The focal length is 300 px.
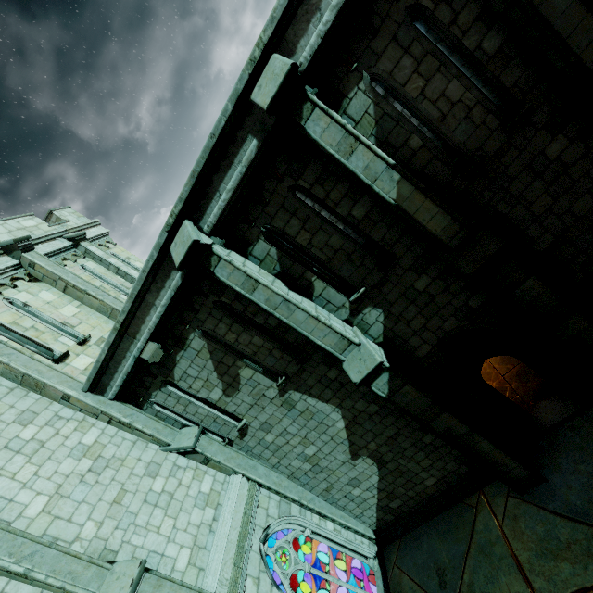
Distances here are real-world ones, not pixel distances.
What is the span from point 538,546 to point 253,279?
857 centimetres

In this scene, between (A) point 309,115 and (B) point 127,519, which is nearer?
(A) point 309,115

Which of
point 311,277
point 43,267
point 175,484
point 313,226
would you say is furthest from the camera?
point 43,267

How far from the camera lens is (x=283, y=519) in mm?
8562

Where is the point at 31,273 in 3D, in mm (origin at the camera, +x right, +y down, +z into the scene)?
(-9268, -793, 10352)

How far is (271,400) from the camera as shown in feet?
26.8

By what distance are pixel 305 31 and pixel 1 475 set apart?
1020cm

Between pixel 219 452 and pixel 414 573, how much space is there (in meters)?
6.49

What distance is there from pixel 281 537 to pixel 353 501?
2.42m

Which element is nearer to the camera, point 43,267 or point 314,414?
point 314,414

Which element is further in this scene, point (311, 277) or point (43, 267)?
point (43, 267)

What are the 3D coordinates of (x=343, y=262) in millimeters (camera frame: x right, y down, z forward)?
(1010, -730, 6402)

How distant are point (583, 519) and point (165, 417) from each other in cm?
1019

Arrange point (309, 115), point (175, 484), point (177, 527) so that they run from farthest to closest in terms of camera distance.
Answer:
point (175, 484) > point (177, 527) > point (309, 115)

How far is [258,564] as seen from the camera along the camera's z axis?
7.28 meters

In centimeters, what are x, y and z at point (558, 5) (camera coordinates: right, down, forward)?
(369, -410, 418)

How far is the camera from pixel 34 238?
11.2 meters

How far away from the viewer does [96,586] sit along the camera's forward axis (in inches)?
216

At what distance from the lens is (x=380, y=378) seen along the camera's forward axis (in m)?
6.68

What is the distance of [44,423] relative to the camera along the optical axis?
7.29 meters

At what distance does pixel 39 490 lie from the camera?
6.30 metres

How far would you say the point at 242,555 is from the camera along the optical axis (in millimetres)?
7098

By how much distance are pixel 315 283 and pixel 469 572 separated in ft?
26.7
